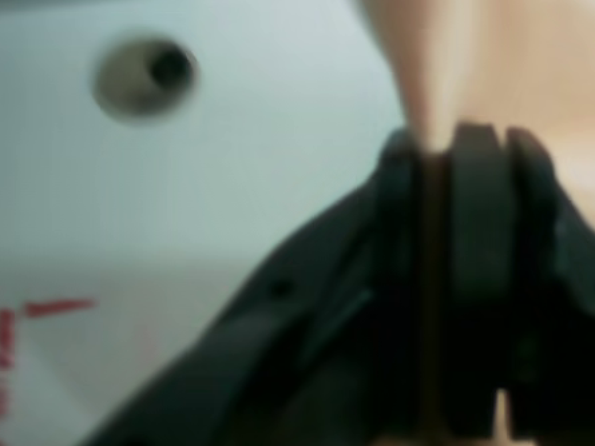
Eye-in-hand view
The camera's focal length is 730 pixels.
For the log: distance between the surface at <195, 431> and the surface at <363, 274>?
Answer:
~3 cm
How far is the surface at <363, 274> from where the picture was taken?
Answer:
9 cm.
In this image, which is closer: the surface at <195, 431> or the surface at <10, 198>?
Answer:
Should be the surface at <195, 431>.
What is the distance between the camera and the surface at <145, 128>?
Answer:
Depth: 49 cm.
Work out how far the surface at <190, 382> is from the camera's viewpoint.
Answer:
The surface at <190, 382> sits about 7 cm away.
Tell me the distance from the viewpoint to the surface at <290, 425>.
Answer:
It's about 8 cm away.
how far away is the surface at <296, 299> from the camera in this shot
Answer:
Estimated at 9 cm.
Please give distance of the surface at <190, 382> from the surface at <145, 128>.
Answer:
Approximately 43 cm.
